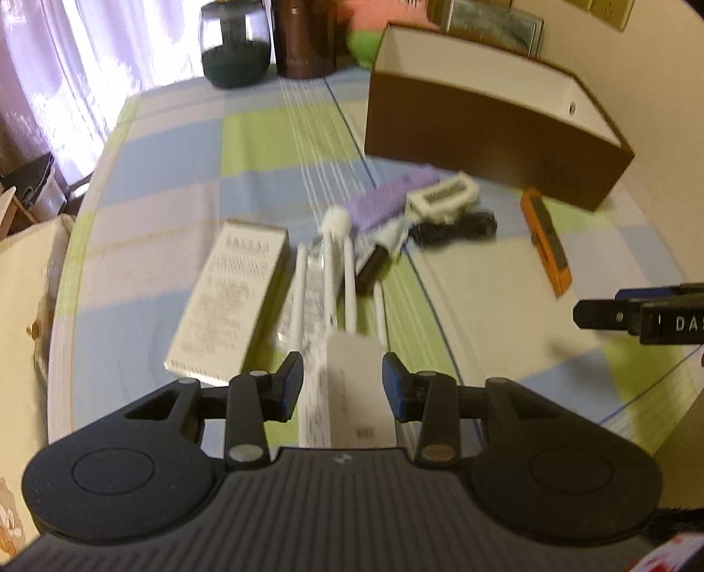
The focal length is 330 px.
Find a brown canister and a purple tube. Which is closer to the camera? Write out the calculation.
Brown canister: at (304, 24), depth ≈ 40.4 cm
Purple tube: at (382, 203), depth ≈ 32.8 cm
Depths: 32.8 < 40.4
Closer: purple tube
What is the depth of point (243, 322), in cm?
23.1
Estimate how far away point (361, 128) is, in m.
0.419
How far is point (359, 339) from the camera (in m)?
0.220
